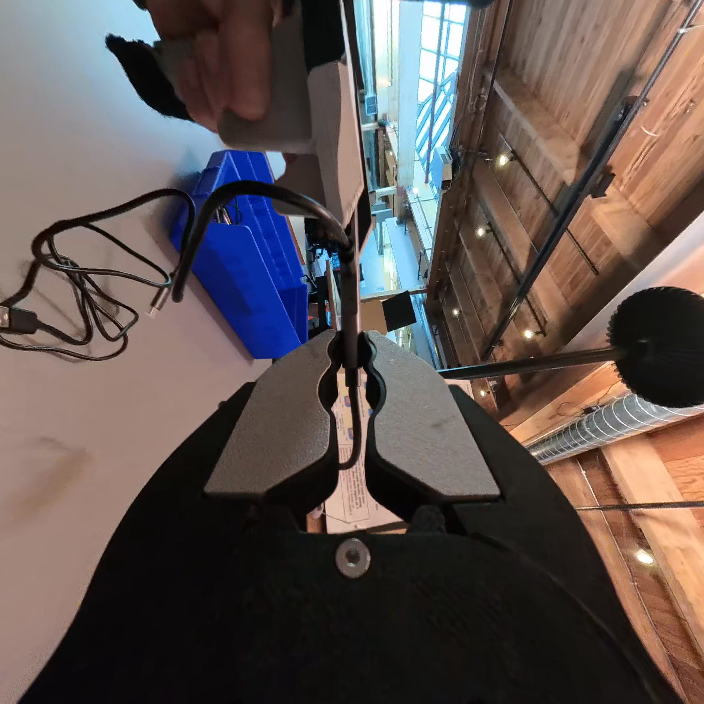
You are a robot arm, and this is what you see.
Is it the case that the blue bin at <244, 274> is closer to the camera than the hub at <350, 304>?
Nope.

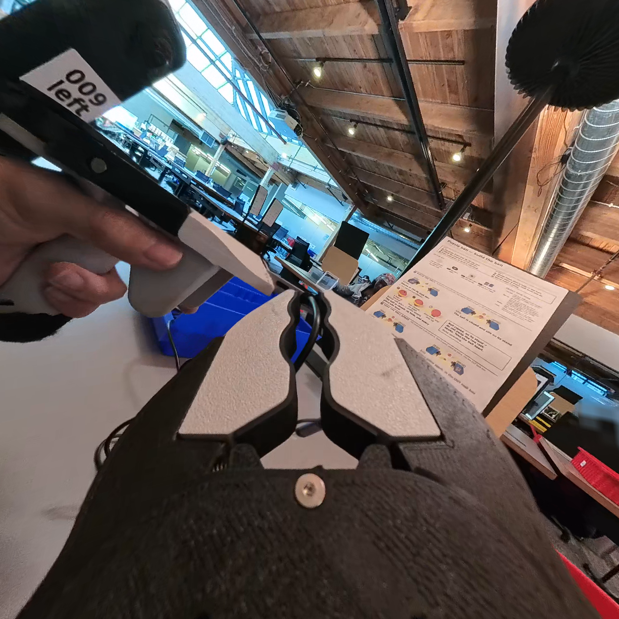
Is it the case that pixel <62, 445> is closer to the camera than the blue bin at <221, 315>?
Yep.

